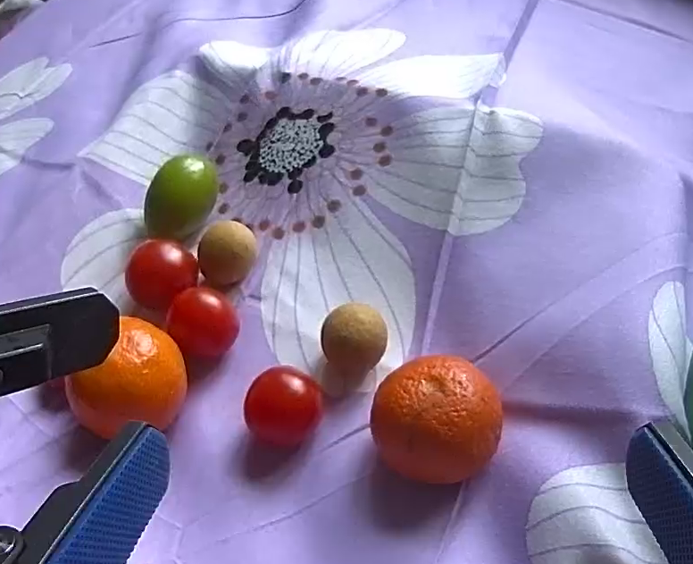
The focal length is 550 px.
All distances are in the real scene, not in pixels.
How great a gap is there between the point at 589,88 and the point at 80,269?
0.304 metres

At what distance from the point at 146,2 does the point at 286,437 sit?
423mm

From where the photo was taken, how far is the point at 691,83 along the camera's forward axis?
30.0 cm

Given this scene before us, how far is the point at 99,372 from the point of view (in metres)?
0.172

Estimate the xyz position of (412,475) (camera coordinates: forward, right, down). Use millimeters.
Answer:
(164, 20, 60)

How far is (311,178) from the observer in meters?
0.258

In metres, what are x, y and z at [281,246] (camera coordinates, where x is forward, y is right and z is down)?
(0.247, -0.029, -0.016)

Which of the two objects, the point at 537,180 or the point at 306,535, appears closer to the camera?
the point at 306,535

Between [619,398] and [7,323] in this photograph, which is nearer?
[7,323]

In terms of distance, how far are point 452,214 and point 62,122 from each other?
26.6cm

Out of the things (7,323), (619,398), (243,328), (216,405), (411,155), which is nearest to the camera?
(7,323)

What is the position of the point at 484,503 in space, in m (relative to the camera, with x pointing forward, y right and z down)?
(0.162, 0.043, 0.071)

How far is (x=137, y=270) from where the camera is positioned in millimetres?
220

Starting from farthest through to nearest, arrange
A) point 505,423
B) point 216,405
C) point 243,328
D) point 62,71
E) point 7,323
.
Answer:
point 62,71 → point 243,328 → point 216,405 → point 505,423 → point 7,323

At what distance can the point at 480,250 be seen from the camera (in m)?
0.219

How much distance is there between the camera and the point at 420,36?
33.1cm

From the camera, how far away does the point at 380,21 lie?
1.161 feet

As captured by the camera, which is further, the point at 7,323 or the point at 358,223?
the point at 358,223

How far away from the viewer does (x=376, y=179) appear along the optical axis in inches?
9.85

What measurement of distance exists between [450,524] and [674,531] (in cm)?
8.9

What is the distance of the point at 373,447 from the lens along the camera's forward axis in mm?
184

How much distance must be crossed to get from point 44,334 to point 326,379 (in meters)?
0.119

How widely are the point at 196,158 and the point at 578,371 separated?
19.2 centimetres
